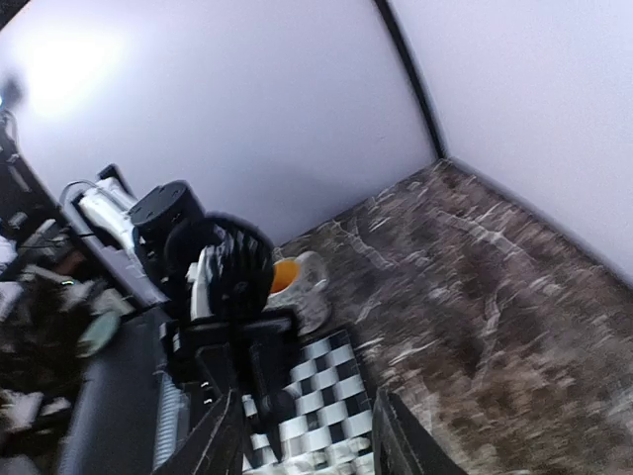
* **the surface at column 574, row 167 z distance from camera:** 41 cm
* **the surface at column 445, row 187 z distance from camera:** 75 cm
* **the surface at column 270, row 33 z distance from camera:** 68 cm
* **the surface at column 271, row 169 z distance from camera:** 84 cm
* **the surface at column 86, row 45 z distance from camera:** 59 cm
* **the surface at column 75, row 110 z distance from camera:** 66 cm
